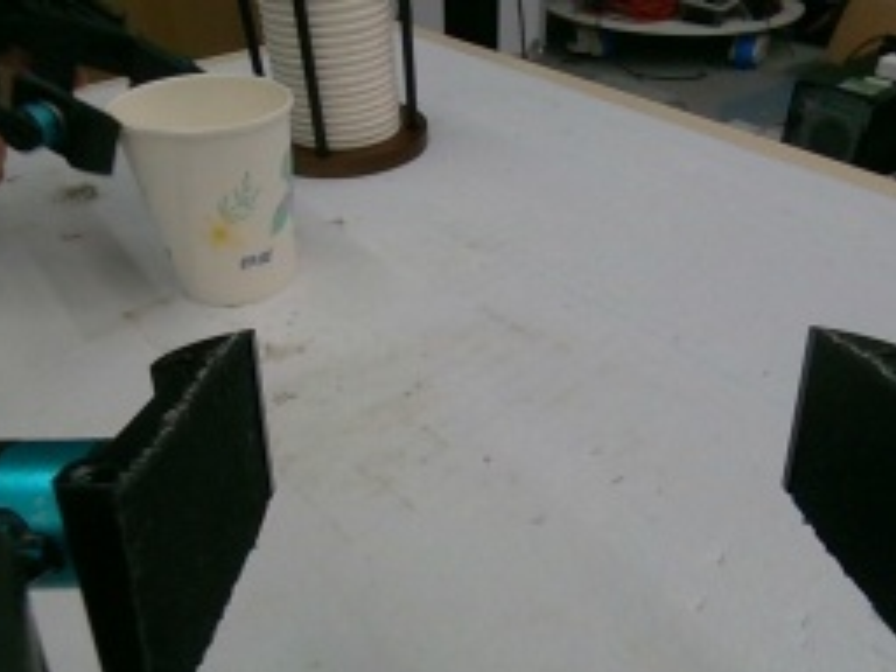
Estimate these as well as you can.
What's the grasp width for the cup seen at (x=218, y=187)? about 6.0 centimetres
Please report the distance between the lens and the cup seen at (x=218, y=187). about 29.9 centimetres
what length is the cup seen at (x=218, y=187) about 9.9 centimetres
